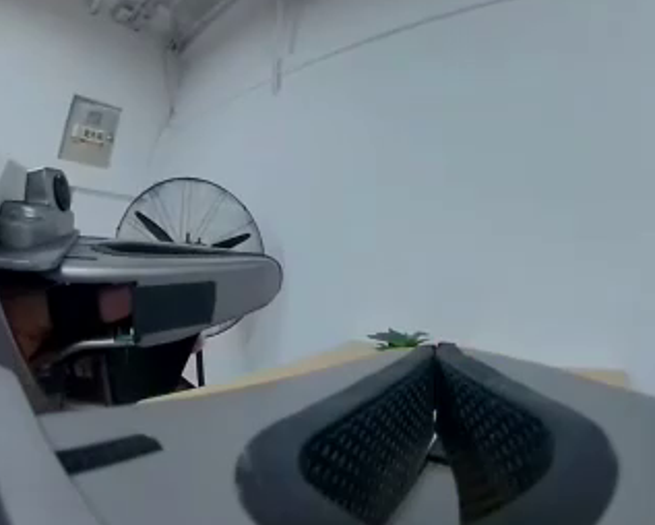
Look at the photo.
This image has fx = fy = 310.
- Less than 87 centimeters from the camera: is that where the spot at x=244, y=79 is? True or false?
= false
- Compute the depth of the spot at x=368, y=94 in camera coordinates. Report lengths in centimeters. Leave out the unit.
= 124.5
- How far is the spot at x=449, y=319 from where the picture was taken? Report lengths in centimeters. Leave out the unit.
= 102.6
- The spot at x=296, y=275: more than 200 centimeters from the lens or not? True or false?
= false
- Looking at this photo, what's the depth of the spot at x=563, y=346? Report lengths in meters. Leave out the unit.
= 0.768
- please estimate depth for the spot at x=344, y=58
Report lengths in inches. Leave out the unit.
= 53.3
